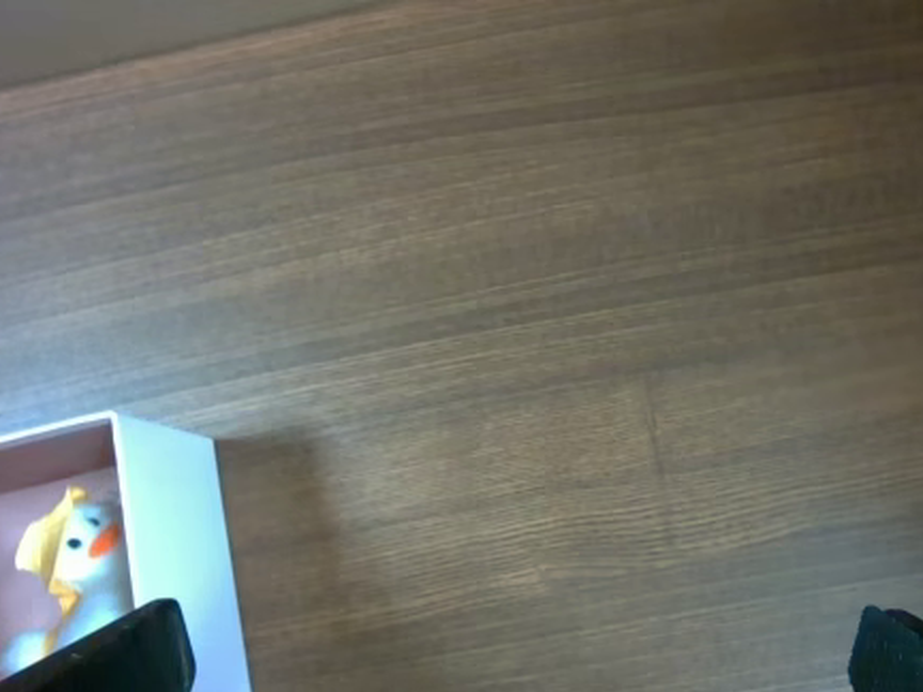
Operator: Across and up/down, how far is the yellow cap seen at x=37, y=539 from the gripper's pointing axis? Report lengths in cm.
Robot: left 25.1 and down 14.2
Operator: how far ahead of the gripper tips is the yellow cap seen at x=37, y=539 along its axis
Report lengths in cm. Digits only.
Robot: 20.5
